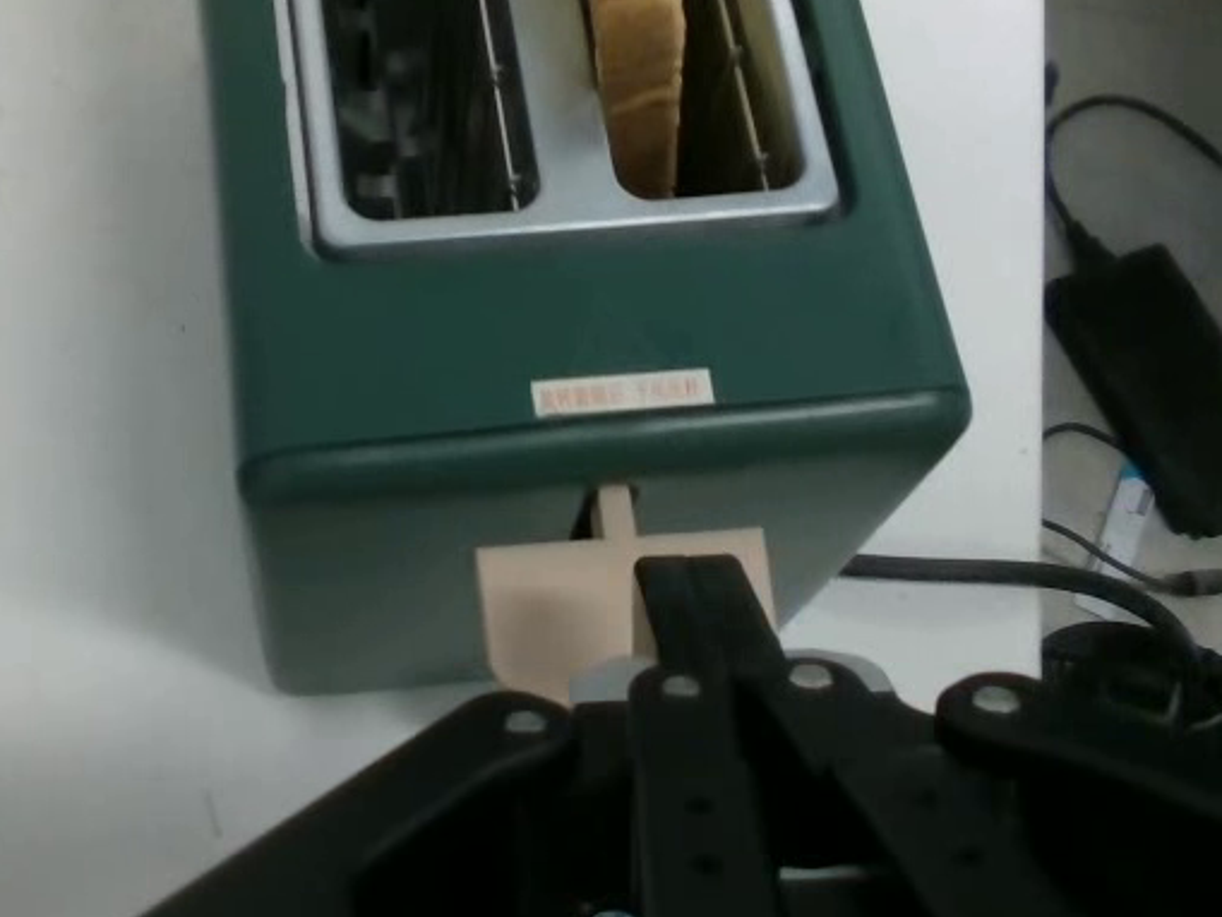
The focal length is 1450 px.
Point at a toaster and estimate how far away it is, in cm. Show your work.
Position in the image: (478, 332)
Edge pixels: (225, 296), (922, 241)
Size in the image = √((922 - 225)² + (296 - 241)²) = 699 px
True size ≈ 12.1 cm
Distance = focal length × true size / size in the image = 1450 × 12.1 / 699 = 25.1 cm
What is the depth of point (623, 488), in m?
0.246
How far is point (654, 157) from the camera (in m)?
0.278
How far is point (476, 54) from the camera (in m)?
0.303
